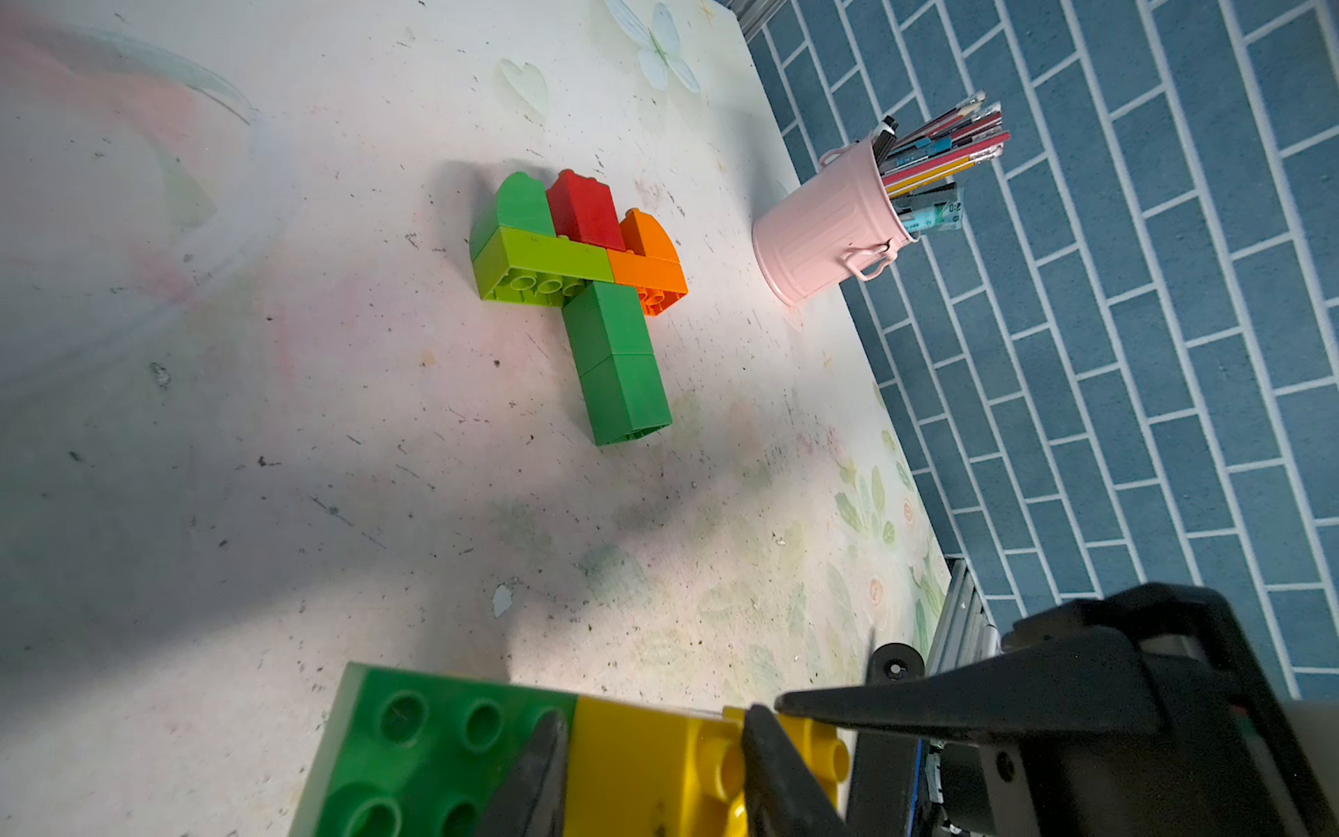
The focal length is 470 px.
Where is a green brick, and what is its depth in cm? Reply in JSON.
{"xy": [518, 210], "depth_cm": 22.5}
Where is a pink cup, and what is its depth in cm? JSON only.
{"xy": [834, 231], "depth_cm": 40.6}
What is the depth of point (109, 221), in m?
0.152
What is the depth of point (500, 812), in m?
0.067
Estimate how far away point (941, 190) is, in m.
0.403
